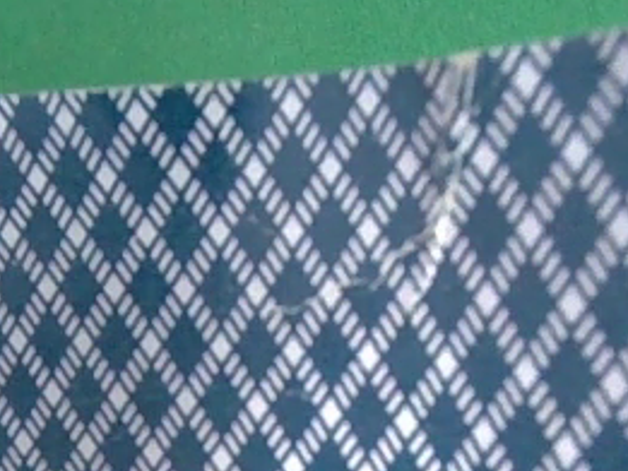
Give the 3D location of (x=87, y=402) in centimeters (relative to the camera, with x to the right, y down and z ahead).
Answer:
(-1.4, 1.0, 5.6)

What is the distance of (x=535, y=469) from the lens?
49 mm

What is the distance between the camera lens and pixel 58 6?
191 millimetres

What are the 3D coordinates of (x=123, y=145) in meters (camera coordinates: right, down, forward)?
(-0.011, -0.005, 0.056)

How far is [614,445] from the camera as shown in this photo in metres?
0.047

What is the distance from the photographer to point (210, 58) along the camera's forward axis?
18.7 centimetres

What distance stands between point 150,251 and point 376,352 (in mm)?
15

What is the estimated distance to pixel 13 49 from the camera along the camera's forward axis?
0.191 m

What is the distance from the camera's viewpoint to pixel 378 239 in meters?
0.052

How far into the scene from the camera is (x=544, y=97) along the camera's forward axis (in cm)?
4.9

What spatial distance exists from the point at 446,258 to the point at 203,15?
0.147 metres

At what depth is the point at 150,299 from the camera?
0.055m

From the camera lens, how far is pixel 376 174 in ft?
0.172

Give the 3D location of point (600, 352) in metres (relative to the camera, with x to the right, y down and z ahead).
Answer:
(0.014, 0.006, 0.048)

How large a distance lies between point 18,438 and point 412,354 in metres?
0.025

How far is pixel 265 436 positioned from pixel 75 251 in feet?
0.052
